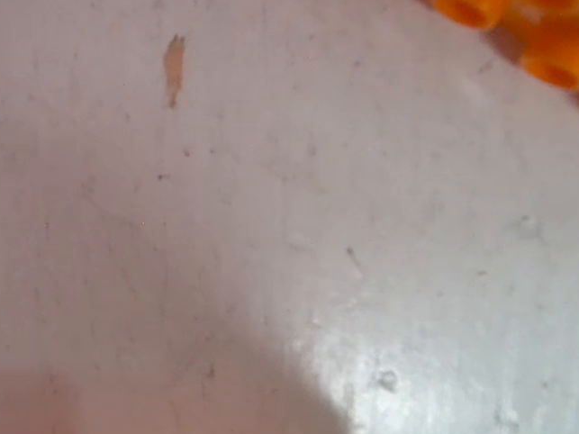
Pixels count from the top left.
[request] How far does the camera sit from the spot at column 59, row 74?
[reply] 8.5 cm.
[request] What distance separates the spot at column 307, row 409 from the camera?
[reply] Roughly 10.7 cm.
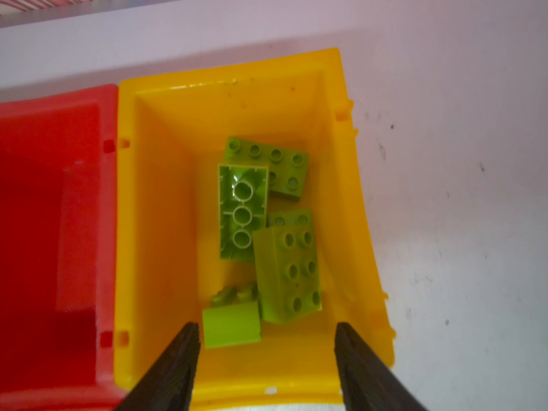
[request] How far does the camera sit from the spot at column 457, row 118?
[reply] 19.2 cm.
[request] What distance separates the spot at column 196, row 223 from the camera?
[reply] Roughly 18.5 cm.
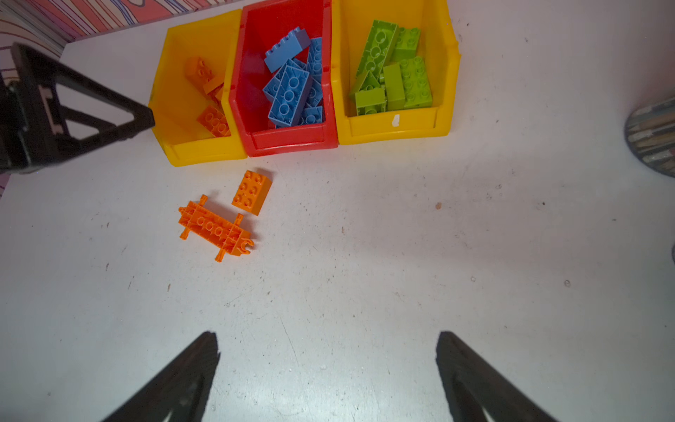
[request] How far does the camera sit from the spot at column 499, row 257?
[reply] 23.6 cm.
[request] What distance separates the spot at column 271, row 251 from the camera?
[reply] Roughly 29.6 cm.
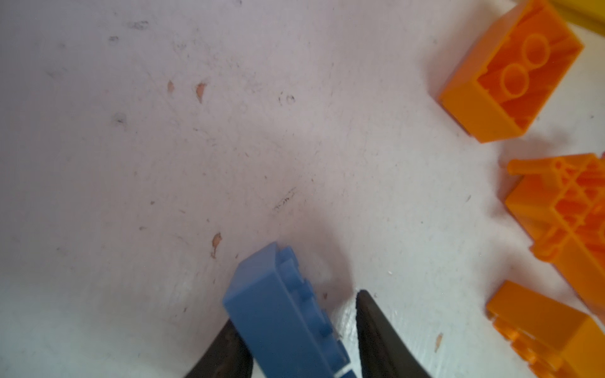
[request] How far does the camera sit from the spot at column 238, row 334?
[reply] 7.1 cm.
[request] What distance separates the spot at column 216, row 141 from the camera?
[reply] Roughly 9.5 cm.
